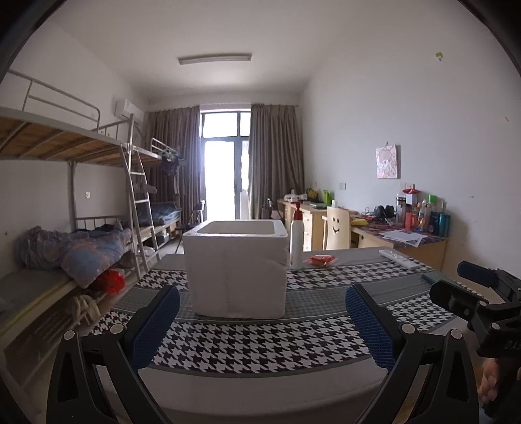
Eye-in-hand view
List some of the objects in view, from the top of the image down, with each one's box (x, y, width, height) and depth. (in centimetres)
white air conditioner: [115, 100, 29, 24], 236.2 cm
brown curtain: [249, 104, 55, 115], 391.9 cm
brown curtain: [146, 106, 59, 118], 355.5 cm
wooden chair: [324, 206, 28, 44], 140.7 cm
white foam box: [183, 220, 106, 99], 32.9 cm
white paper sheet: [380, 230, 47, 18], 85.8 cm
white remote control: [379, 250, 41, 20], 52.8 cm
red plastic package: [306, 254, 30, 13], 60.5 cm
red plastic package: [89, 269, 36, 25], 143.6 cm

